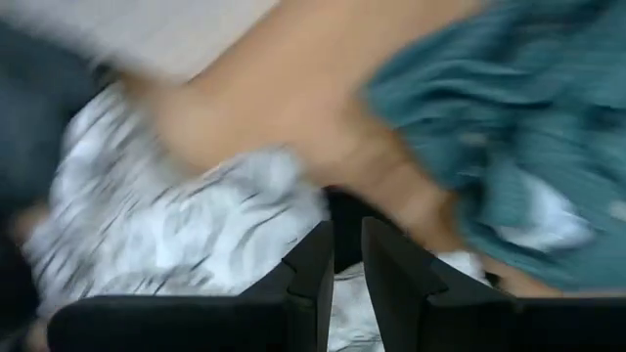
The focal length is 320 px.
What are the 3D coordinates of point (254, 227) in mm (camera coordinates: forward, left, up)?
(185, 36, -28)

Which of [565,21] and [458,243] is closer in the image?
[565,21]

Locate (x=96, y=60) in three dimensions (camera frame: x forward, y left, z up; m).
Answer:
(0.247, 0.173, 0.094)

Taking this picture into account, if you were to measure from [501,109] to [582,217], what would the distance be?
9.8 centimetres

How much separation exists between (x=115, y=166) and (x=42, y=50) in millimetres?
119

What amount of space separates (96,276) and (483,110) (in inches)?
11.35

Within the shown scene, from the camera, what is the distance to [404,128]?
0.250 meters

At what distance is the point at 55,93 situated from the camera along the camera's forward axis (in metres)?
0.245

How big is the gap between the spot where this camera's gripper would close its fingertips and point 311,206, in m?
0.103

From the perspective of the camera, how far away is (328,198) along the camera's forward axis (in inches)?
9.90

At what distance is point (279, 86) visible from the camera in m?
0.261

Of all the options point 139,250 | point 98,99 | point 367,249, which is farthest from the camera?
point 98,99

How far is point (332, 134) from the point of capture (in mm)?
267

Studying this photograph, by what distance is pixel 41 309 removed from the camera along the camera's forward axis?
23.0cm

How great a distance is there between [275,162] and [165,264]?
0.301 ft

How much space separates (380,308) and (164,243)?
0.151 metres

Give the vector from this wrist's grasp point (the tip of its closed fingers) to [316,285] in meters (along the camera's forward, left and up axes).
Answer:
(-0.047, 0.010, -0.002)

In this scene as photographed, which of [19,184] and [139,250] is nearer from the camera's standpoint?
[139,250]

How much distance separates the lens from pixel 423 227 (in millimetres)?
278

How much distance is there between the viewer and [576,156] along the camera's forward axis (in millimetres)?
214

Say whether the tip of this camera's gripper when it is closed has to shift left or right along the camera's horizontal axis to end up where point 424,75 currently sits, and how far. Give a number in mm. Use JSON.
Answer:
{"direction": "right", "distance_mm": 61}

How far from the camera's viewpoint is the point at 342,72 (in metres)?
0.265

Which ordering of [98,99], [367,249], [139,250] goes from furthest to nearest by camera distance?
1. [98,99]
2. [139,250]
3. [367,249]

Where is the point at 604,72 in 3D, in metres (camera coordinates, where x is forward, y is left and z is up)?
(0.204, -0.188, 0.069)

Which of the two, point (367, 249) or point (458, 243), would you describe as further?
point (458, 243)

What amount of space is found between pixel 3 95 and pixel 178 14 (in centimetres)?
14.7

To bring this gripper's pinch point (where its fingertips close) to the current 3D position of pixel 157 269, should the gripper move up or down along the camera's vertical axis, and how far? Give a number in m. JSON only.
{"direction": "down", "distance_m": 0.036}
